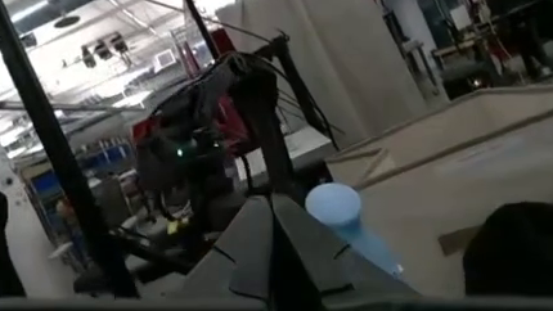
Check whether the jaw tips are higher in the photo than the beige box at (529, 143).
No.
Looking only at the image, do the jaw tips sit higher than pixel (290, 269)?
Yes.
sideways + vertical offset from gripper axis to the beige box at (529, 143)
Shift 309 millimeters to the right and 94 millimeters down.
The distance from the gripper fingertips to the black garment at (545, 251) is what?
Distance is 353 millimeters.
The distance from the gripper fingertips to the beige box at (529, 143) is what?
Distance is 444 millimeters.
